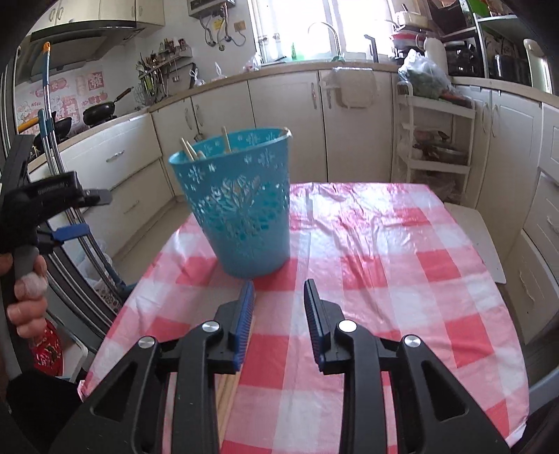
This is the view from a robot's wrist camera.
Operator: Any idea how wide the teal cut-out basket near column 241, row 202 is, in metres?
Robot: 0.108m wide.
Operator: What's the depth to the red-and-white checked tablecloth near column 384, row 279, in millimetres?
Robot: Estimated at 226mm.
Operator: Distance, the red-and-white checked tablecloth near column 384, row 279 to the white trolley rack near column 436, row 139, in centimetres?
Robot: It's about 98.5cm.
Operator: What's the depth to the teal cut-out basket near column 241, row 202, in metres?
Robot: Roughly 0.192m from the viewpoint.
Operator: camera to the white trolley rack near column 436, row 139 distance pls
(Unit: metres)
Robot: About 0.767m from the camera.
